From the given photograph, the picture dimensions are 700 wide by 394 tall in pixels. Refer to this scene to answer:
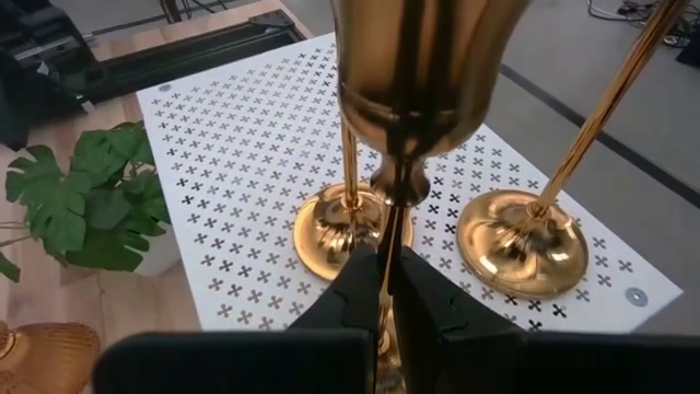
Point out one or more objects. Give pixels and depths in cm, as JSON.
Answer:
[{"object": "cup", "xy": [413, 66], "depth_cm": 6.8}]

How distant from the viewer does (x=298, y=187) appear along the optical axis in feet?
0.736

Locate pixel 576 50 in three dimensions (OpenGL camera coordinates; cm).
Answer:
(129.7, 85.3, -202.9)

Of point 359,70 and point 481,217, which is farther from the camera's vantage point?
point 481,217

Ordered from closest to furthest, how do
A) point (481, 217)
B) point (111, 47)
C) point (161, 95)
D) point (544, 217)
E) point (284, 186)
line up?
point (544, 217) → point (481, 217) → point (284, 186) → point (161, 95) → point (111, 47)

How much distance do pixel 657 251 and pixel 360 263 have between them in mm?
1590

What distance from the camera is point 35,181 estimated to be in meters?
0.276

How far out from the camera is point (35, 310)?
32.2cm

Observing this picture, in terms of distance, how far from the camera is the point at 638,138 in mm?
1578

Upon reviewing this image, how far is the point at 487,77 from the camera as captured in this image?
0.073 meters

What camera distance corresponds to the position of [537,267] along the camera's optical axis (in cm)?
17.6

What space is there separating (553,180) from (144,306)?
338mm

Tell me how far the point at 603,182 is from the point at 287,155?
1602 millimetres

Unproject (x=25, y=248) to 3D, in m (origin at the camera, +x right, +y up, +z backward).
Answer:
(-0.333, -0.050, -0.363)

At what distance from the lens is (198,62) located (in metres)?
0.538

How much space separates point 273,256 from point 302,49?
0.682 ft

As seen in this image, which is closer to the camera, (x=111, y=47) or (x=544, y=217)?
(x=544, y=217)

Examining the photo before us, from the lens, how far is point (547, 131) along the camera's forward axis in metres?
1.630
